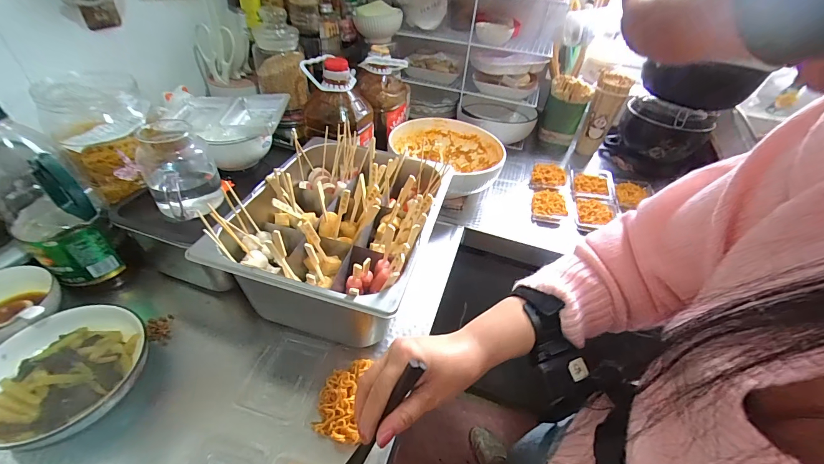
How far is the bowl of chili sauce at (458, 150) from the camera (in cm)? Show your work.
Edge pixels: (389, 150), (505, 150)
Real size ≈ 26.3 cm
Apparent size = 505 - 389 = 116 px
Focal length ≈ 350 px
Distance = focal length × real size / apparent size = 350 × 26.3 / 116 = 79.4 cm
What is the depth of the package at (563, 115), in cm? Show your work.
Edge pixels: (575, 77), (554, 146)
Real size ≈ 19.4 cm
Apparent size = √((575 - 554)² + (146 - 77)²) = 72 px
Distance = focal length × real size / apparent size = 350 × 19.4 / 72 = 94.3 cm
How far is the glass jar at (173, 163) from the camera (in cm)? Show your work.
Edge pixels: (155, 121), (199, 216)
Real size ≈ 14.4 cm
Apparent size = √((199 - 155)² + (216 - 121)²) = 105 px
Distance = focal length × real size / apparent size = 350 × 14.4 / 105 = 48.0 cm
